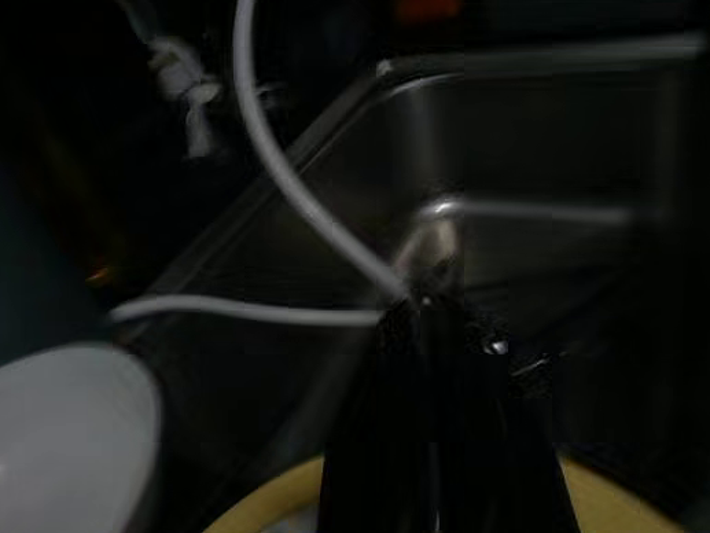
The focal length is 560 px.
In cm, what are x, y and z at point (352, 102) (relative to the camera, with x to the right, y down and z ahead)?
(-0.3, -18.9, 63.3)

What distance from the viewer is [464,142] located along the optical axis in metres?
0.69

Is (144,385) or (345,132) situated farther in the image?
(345,132)

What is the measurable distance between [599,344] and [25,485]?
47.2 centimetres

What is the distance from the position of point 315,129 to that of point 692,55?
385 millimetres

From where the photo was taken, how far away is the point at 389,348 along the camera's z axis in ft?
0.28

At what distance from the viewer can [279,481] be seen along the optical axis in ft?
0.74

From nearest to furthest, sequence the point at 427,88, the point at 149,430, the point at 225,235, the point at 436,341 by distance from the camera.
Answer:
the point at 436,341, the point at 149,430, the point at 225,235, the point at 427,88

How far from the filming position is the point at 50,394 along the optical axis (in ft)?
0.97

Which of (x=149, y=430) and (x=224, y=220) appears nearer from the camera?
(x=149, y=430)

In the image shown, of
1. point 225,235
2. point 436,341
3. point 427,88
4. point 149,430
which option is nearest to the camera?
point 436,341

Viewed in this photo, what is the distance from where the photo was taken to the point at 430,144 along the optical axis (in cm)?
69.4

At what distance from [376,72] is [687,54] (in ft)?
1.11

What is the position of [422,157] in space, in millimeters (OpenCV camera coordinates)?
(85, -139, 700)

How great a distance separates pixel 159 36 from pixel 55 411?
32.8 cm

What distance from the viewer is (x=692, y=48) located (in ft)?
1.70

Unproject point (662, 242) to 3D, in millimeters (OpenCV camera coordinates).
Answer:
(342, -27, 601)

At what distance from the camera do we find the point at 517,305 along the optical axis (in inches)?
24.30

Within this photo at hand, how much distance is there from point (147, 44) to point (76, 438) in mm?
337

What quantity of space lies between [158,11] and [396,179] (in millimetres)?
328

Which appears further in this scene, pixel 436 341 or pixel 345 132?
pixel 345 132

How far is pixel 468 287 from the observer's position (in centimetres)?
65.8

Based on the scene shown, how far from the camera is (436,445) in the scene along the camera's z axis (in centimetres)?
7.6
